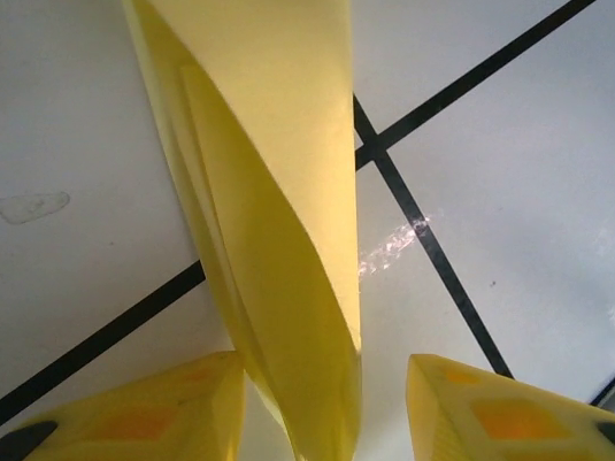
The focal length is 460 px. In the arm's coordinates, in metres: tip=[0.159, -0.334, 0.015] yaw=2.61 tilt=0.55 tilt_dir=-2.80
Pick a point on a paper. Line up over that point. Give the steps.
Paper: pixel (285, 219)
Going straight down, the gripper lands at: (320, 371)
Gap right in the image ≈ -0.008 m
Gap up in the image ≈ 0.033 m
Image right, in the arm's axes = (cos(yaw), sin(yaw)) = (cos(2.61), sin(2.61)) = (-0.862, 0.507)
Image up, in the arm's axes = (-sin(yaw), cos(yaw)) = (-0.507, -0.862)
Move = gap right × image right + gap up × image up = -0.008 × (-0.862, 0.507) + 0.033 × (-0.507, -0.862) = (-0.010, -0.033) m
New position = tip + move = (0.159, -0.334) + (-0.010, -0.033) = (0.149, -0.367) m
Distance to move = √((-0.010)² + (-0.033)²) = 0.034 m
Lined up already (within 0.02 m)? 0.034 ≥ 0.02, so no
